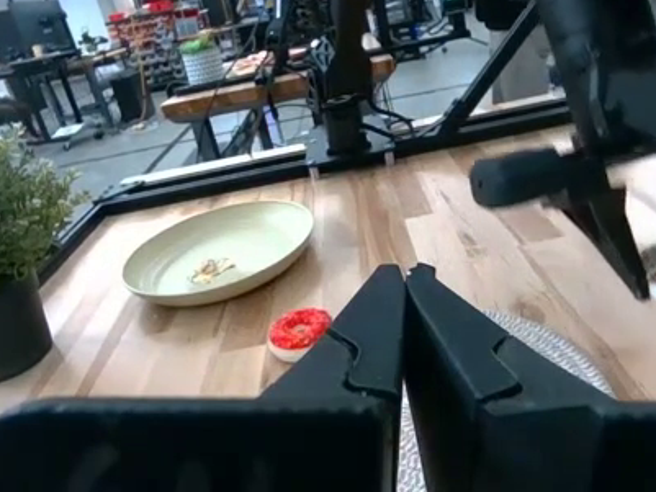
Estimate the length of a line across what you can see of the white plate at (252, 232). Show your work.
True span ≈ 19.6 cm
Opposite edges: (126, 285), (312, 223)
Span in pixels = √((312 - 126)² + (285 - 223)²) = 196 px
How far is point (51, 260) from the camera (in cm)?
65.6
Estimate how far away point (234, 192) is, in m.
0.81
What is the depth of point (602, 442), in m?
0.04
